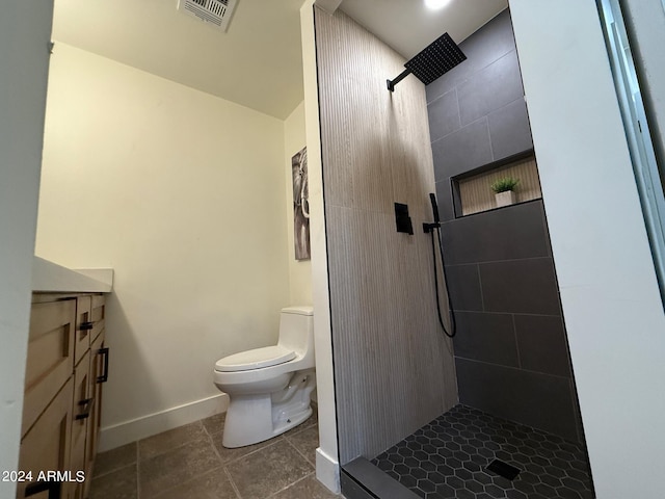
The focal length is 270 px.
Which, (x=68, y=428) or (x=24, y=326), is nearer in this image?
(x=24, y=326)

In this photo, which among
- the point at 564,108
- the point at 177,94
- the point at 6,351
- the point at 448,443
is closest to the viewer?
the point at 6,351

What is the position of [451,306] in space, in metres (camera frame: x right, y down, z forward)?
(0.81, 0.38, 1.80)

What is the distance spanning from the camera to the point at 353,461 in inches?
45.6

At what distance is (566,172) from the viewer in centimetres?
45

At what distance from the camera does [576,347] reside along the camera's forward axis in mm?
433

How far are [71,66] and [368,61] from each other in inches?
72.9

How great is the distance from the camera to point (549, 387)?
1351 millimetres

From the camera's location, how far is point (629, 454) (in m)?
0.38

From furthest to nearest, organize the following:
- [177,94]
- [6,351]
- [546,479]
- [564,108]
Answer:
[177,94] > [546,479] > [564,108] > [6,351]

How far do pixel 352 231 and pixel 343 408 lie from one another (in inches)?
31.9

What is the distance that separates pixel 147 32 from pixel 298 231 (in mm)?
1556

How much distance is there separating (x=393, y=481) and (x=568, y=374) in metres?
0.98

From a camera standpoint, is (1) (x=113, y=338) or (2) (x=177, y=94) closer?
(1) (x=113, y=338)

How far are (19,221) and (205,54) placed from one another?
6.60ft

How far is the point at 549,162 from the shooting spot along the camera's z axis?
46 centimetres

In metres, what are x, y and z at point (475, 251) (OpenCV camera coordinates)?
(0.90, 0.01, 1.68)

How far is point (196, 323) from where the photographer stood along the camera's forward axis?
1.87 meters

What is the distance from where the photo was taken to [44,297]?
506 millimetres

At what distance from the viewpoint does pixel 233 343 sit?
198 centimetres

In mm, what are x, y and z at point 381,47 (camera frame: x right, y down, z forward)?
(326, -1335, 1754)

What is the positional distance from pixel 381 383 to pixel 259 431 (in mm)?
784

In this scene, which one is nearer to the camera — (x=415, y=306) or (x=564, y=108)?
(x=564, y=108)
